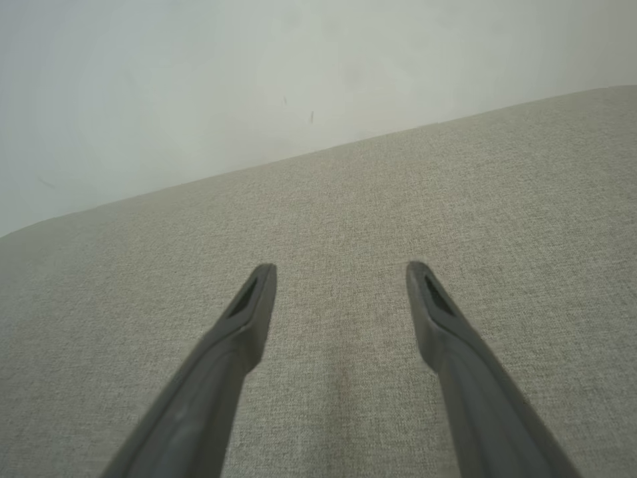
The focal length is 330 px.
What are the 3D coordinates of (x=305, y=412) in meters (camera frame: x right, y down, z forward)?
(-0.006, 0.082, 0.150)

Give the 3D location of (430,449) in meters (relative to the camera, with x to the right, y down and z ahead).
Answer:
(0.045, 0.085, 0.122)

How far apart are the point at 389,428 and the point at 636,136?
28.9cm

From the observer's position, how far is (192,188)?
39.2cm

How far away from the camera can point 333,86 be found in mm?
512

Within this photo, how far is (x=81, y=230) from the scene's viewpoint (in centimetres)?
38.1

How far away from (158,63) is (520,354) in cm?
60.5

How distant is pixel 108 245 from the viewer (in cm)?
32.9

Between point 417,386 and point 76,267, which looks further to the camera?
point 76,267

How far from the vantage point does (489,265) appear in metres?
0.175

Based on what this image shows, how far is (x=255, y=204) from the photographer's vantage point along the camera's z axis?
0.314 meters

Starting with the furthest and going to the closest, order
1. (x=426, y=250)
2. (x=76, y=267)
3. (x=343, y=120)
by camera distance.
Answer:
(x=343, y=120), (x=76, y=267), (x=426, y=250)

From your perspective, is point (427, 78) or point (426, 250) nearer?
point (426, 250)

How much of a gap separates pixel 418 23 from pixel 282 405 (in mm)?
497

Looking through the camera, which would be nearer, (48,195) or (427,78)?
(427,78)

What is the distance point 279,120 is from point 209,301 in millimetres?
403

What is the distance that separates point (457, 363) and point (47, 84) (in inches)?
29.09

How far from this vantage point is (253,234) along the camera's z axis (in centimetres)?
27.3

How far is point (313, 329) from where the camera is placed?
0.596 feet

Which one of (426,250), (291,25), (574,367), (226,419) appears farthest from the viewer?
(291,25)

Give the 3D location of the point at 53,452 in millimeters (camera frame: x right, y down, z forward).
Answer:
(-146, 117, 180)

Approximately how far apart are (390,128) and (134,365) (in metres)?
0.472

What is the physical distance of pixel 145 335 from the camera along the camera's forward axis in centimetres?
22.0
